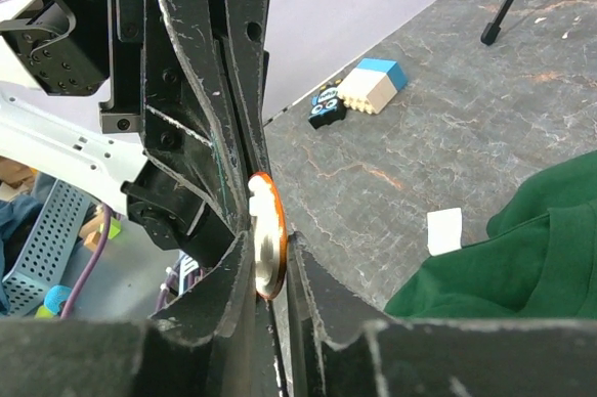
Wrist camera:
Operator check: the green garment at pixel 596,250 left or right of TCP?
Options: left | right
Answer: right
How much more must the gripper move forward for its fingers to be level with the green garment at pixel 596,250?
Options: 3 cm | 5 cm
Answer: 5 cm
